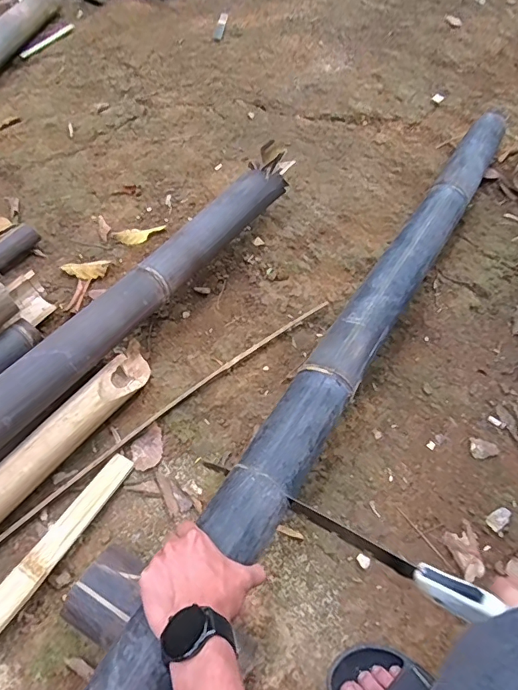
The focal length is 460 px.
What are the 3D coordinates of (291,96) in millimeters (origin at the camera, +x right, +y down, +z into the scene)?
(86, -692, 1321)

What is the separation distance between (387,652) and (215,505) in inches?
11.12

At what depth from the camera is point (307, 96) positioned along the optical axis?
131.8 cm

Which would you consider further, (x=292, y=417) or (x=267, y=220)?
(x=267, y=220)

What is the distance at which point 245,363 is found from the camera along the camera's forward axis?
0.799 metres

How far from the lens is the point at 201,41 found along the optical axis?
1498mm

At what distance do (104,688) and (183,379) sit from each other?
446mm

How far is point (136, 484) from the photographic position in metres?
0.669

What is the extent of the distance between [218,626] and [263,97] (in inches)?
51.78

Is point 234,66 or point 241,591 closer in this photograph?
point 241,591

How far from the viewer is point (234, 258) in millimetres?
921

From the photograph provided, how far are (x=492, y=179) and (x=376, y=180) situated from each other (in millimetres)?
273

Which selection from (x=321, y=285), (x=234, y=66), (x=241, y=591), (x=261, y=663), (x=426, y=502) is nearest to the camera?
(x=241, y=591)

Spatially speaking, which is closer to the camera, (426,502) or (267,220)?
(426,502)

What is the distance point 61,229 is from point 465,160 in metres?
0.874

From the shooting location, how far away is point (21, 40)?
1.480m

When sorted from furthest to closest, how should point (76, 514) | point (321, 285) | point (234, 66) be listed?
point (234, 66)
point (321, 285)
point (76, 514)

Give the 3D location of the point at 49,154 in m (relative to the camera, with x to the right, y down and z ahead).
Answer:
(-0.517, -0.467, 1.125)

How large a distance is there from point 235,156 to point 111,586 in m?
0.979

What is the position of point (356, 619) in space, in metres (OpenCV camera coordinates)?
(0.126, 0.361, 0.606)

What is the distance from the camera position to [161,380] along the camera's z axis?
761 millimetres

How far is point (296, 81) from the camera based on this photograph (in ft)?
4.521

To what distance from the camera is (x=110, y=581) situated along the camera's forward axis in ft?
1.640
